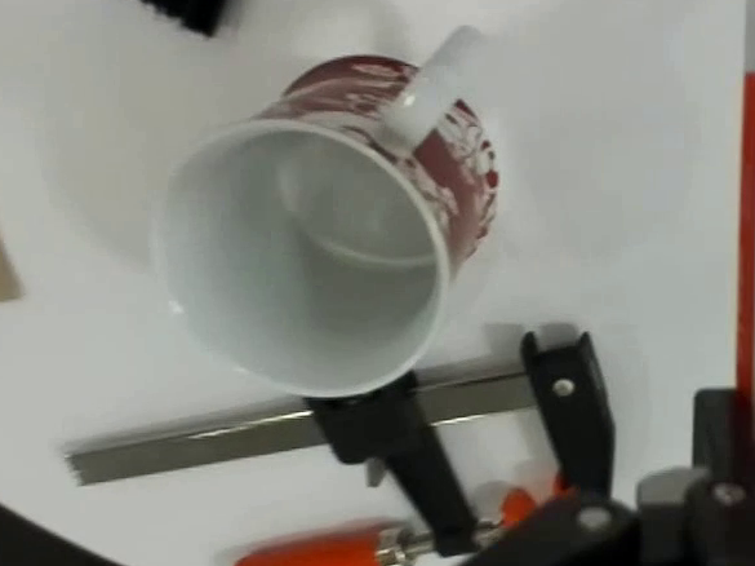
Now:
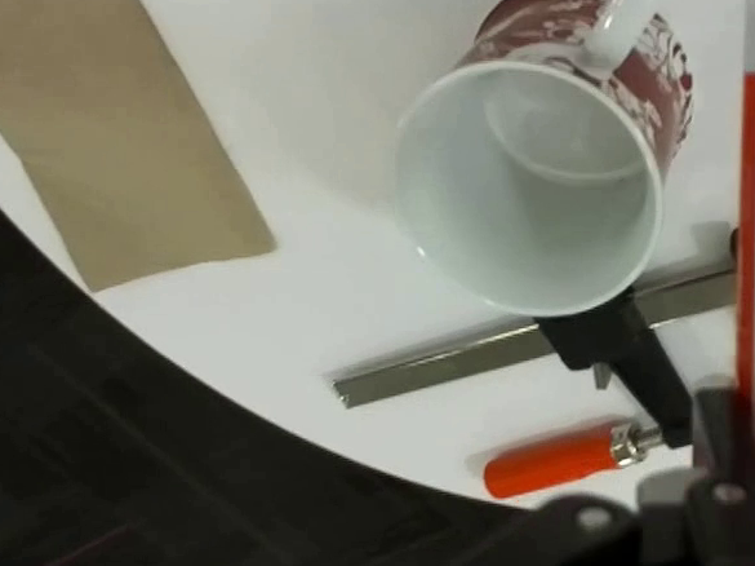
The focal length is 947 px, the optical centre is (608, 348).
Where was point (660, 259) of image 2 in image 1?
[446, 355]
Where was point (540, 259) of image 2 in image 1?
[315, 336]
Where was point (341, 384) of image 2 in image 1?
[77, 457]
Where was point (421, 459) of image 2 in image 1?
[163, 552]
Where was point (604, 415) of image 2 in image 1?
[373, 516]
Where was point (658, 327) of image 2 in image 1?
[440, 426]
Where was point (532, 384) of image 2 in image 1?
[297, 476]
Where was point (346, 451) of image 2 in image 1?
[79, 539]
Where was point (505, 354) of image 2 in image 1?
[270, 441]
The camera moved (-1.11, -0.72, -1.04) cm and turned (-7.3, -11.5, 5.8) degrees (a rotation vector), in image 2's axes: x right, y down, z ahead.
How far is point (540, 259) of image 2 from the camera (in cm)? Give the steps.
Match in image 1: (315, 336)
Lens distortion: small
With the camera's turn undone = (315, 336) rotated by (7.3, 11.5, -5.8) degrees = (506, 237)
Parallax in x = 506 − 540 = -34 px
Pixels from centre = 506 − 608 = -102 px
Depth = (focal length × move right − pixels from centre × move ahead) / parallax = (947 × (-1.11) − (-102) × (-1.04)) / (-34) = (-1051.17 − 106.08) / (-34) = -1157.25 / (-34) = 34.0 cm
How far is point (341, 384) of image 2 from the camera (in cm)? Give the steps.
Match in image 1: (77, 457)
Lens distortion: small
With the camera's turn undone = (77, 457) rotated by (7.3, 11.5, -5.8) degrees = (314, 371)
Parallax in x = 314 − 341 = -27 px
Pixels from centre = 314 − 608 = -294 px
Depth = (focal length × move right − pixels from centre × move ahead) / parallax = (947 × (-1.11) − (-294) × (-1.04)) / (-27) = (-1051.17 − 305.76) / (-27) = -1356.93 / (-27) = 50.3 cm
